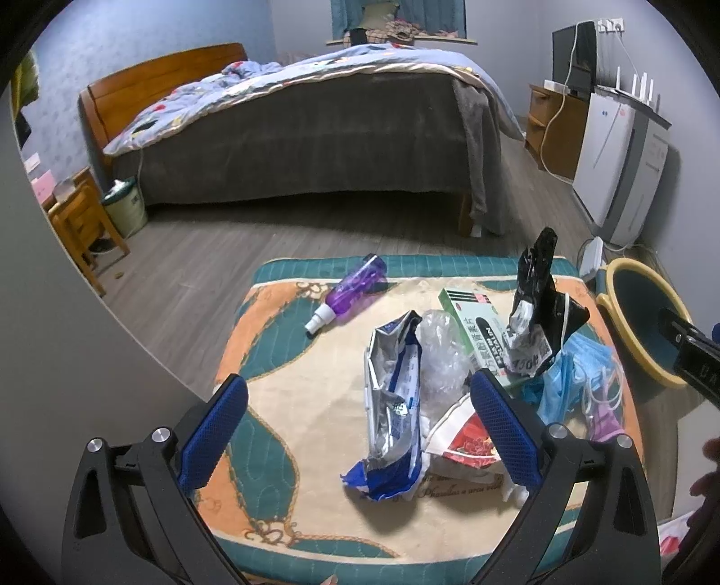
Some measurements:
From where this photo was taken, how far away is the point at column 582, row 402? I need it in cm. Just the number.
19.6
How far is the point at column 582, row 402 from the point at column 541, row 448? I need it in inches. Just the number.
9.0
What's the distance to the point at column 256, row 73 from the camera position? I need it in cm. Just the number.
138.8
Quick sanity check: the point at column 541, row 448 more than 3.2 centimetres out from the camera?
yes
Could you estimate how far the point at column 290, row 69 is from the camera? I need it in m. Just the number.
0.691
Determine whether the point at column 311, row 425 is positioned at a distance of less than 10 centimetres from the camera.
no
